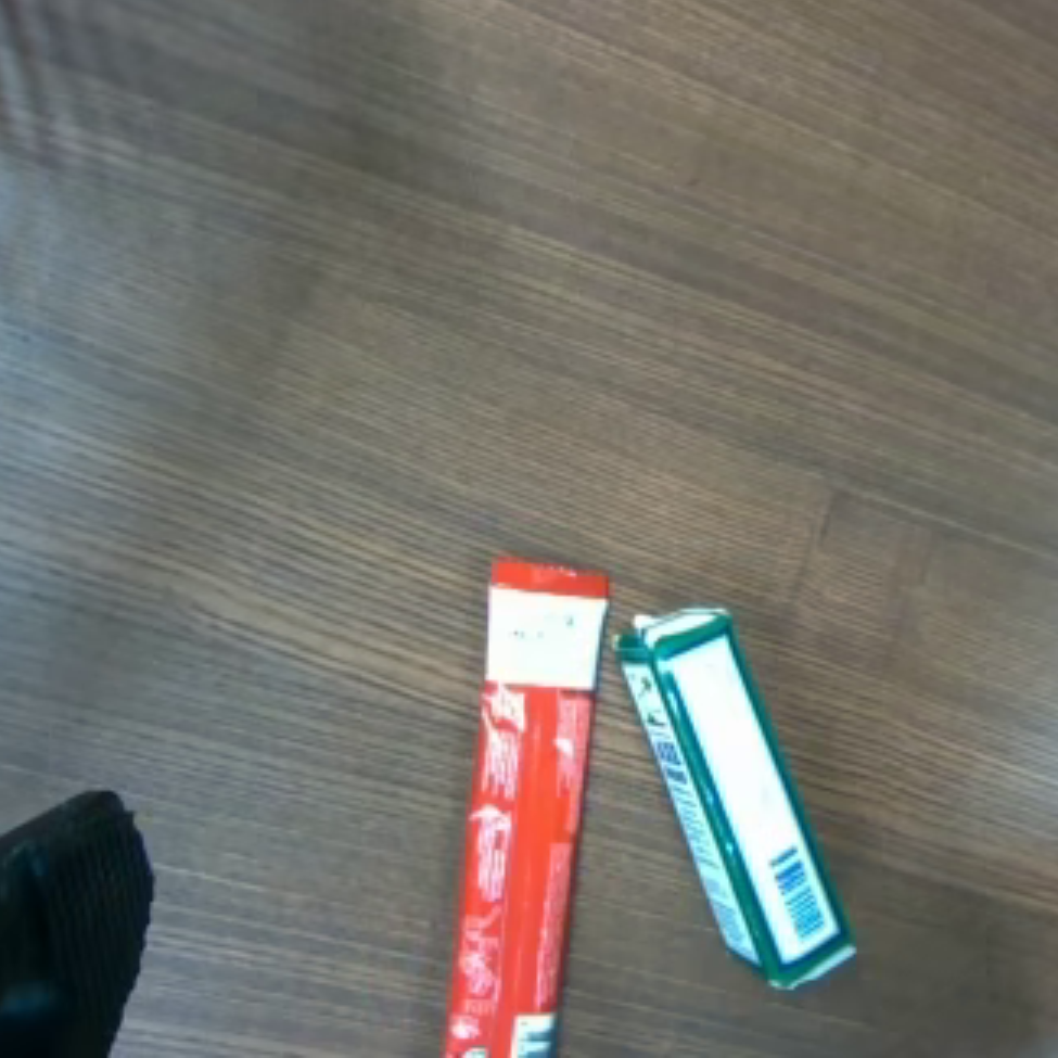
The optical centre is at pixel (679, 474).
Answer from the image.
Roughly where is the red packet relative to the camera, in cm? Use x right, y down, z forward for the axes and give x, y, z. (-3.5, 3.4, 28.9)
